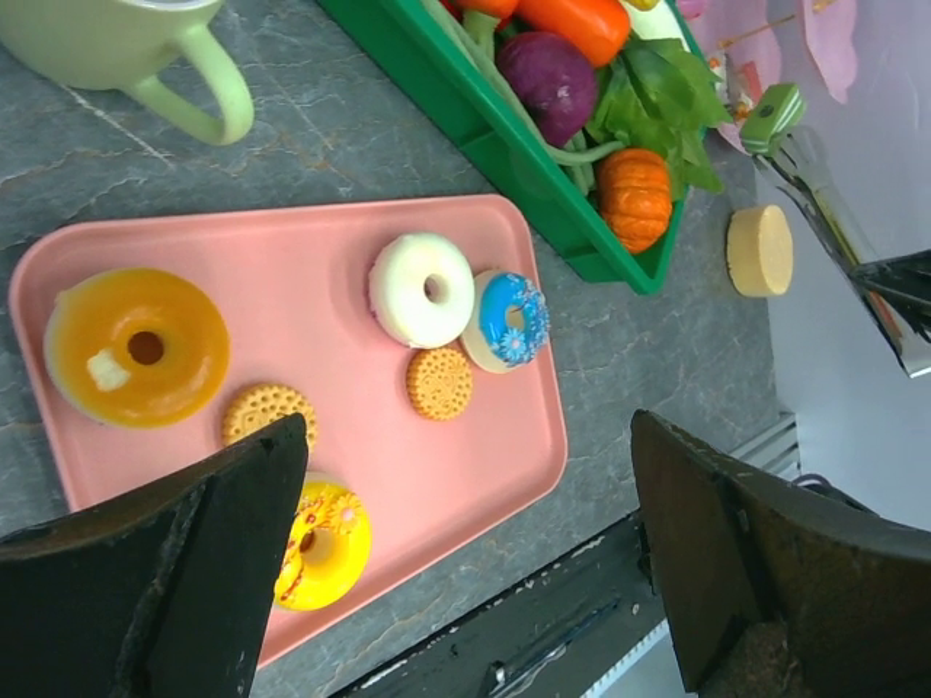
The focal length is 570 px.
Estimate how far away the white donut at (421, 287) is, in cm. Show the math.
True span ≈ 6.6 cm
Edges: (421, 233), (421, 348)
Span in pixels = 348 − 233 = 115 px
Distance from the camera = focal length × true span / span in pixels = 570 × 6.6 / 115 = 32.7 cm
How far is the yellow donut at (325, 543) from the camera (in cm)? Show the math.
True span ≈ 6.0 cm
Edges: (312, 610), (345, 488)
Span in pixels = √((345 − 312)² + (610 − 488)²) = 126 px
Distance from the camera = focal length × true span / span in pixels = 570 × 6.0 / 126 = 27.1 cm
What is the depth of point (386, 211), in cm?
34.3
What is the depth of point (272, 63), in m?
0.306
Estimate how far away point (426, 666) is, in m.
0.359
